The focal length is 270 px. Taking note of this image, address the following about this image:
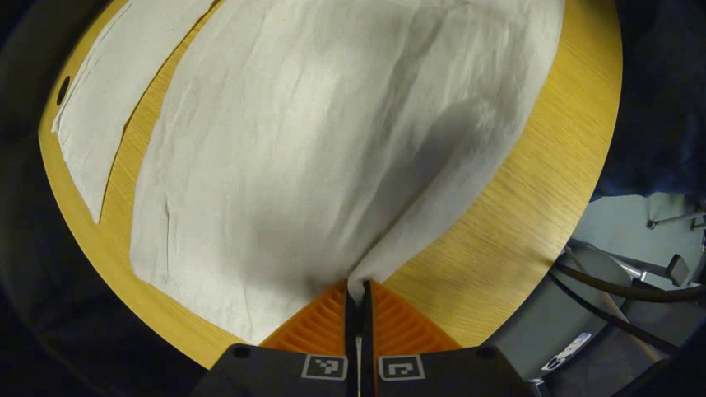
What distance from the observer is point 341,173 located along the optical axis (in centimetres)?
14.2

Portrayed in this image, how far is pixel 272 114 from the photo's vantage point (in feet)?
0.47

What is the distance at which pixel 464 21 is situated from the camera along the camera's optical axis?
0.12m

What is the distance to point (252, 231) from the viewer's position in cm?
15.2

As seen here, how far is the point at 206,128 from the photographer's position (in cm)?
14.8

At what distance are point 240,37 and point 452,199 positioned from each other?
186mm

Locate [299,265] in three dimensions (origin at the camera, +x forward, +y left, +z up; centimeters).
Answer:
(15.1, 3.2, -4.6)

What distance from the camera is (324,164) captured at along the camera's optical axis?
14.3 centimetres

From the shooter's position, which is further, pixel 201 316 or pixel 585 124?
pixel 201 316

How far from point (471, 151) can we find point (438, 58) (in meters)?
0.07

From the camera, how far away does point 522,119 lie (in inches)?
4.97

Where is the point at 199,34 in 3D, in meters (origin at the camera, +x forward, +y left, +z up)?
(0.144, 0.126, 0.144)

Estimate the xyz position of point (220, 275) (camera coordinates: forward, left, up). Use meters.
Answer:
(0.158, 0.090, -0.062)

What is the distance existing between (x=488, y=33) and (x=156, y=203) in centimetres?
26.8

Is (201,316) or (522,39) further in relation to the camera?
(201,316)

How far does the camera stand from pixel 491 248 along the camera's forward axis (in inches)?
5.35

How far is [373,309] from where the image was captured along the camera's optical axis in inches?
4.54

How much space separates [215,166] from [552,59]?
24.4 cm

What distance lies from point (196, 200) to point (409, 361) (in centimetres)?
15.9

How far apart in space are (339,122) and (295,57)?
58 millimetres
